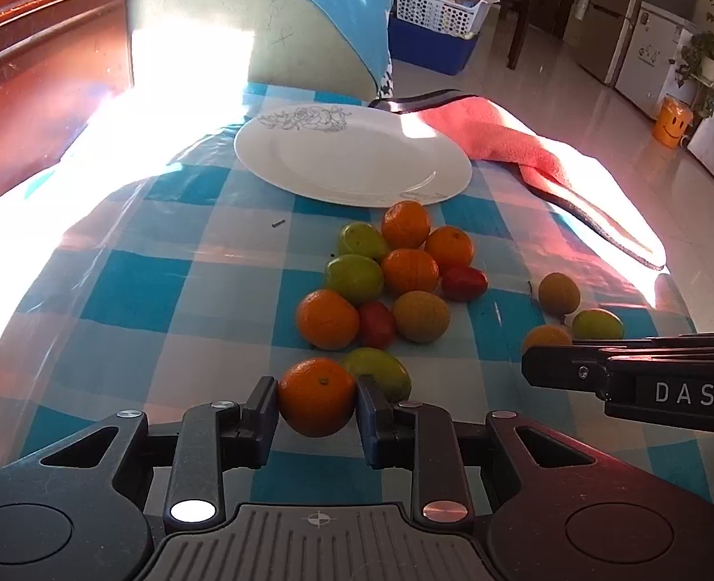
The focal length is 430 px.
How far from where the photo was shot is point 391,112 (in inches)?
17.09

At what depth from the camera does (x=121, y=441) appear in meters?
0.08

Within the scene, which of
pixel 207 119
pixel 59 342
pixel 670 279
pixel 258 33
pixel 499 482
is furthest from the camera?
pixel 258 33

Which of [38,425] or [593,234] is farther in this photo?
[593,234]

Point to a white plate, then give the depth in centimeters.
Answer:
(354, 161), 36.3 centimeters

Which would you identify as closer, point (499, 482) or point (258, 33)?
point (499, 482)

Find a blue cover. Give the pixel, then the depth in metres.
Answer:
[329,11], 0.405 metres

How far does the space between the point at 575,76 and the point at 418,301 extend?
302.3 cm

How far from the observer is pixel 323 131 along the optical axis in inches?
15.63

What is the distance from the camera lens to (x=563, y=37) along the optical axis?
3.24m

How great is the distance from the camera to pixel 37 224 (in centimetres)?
25.1

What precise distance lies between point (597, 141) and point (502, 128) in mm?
1570

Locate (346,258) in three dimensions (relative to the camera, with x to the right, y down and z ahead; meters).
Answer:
(-0.006, -0.017, 0.234)

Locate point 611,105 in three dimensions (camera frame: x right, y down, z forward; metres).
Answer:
(1.582, -1.106, 2.125)

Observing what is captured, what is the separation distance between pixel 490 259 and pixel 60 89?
40.6cm

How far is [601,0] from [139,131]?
139.60 inches

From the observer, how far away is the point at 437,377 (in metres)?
0.22

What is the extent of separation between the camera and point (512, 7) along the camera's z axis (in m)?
1.91

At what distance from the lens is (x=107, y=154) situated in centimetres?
32.7
